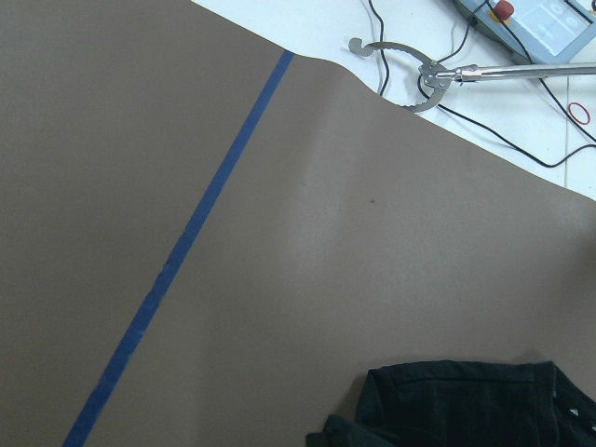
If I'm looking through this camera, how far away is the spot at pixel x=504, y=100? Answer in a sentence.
The spot at pixel x=504, y=100 appears at a camera distance of 64.5 cm.
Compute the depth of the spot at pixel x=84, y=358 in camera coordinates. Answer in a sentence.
From the look of it, the spot at pixel x=84, y=358 is 25.7 cm from the camera.
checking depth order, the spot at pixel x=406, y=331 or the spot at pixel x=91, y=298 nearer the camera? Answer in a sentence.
Measured from the camera, the closer of the spot at pixel x=406, y=331 and the spot at pixel x=91, y=298 is the spot at pixel x=91, y=298.
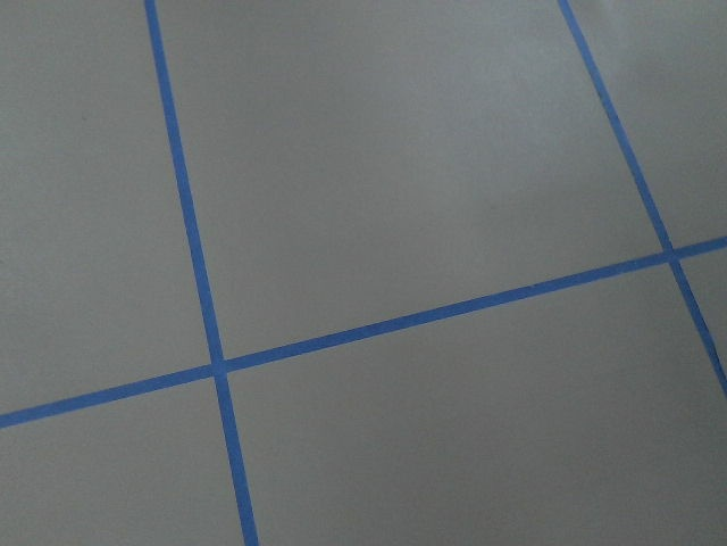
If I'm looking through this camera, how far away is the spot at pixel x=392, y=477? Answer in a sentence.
The spot at pixel x=392, y=477 appears at a camera distance of 40.8 cm.
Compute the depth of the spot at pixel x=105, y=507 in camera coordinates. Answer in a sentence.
From the look of it, the spot at pixel x=105, y=507 is 39.0 cm from the camera.
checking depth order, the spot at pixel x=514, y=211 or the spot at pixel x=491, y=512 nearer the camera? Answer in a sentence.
Measured from the camera, the closer of the spot at pixel x=514, y=211 and the spot at pixel x=491, y=512 is the spot at pixel x=491, y=512.
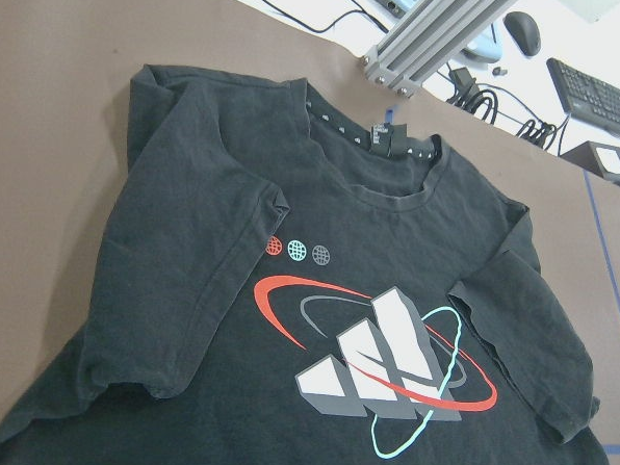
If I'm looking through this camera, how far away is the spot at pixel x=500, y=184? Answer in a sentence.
The spot at pixel x=500, y=184 appears at a camera distance of 61.0 cm.
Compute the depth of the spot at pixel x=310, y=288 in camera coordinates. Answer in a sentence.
From the look of it, the spot at pixel x=310, y=288 is 39.4 cm from the camera.
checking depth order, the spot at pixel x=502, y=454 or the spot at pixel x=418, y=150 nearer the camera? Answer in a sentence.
Measured from the camera, the closer of the spot at pixel x=502, y=454 and the spot at pixel x=418, y=150 is the spot at pixel x=502, y=454.
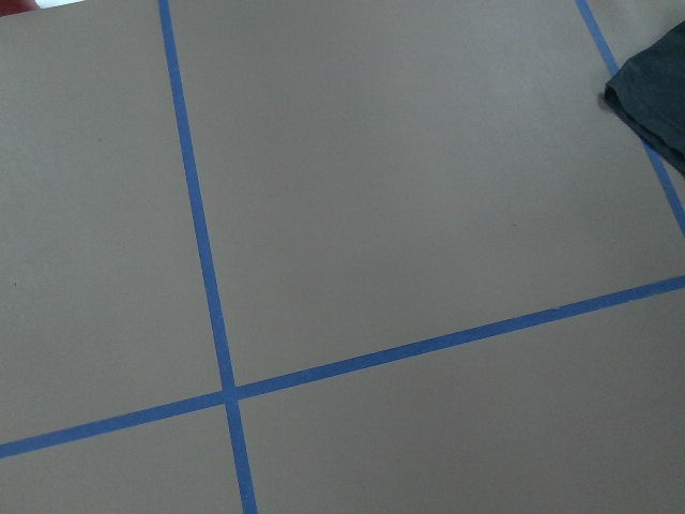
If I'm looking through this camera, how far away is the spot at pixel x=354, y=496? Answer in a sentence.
The spot at pixel x=354, y=496 appears at a camera distance of 36.8 cm.
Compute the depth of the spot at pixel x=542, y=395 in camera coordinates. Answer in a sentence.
From the look of it, the spot at pixel x=542, y=395 is 38.8 cm from the camera.
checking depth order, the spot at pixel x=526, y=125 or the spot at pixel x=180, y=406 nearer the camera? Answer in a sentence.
Measured from the camera, the closer of the spot at pixel x=526, y=125 and the spot at pixel x=180, y=406 is the spot at pixel x=180, y=406.
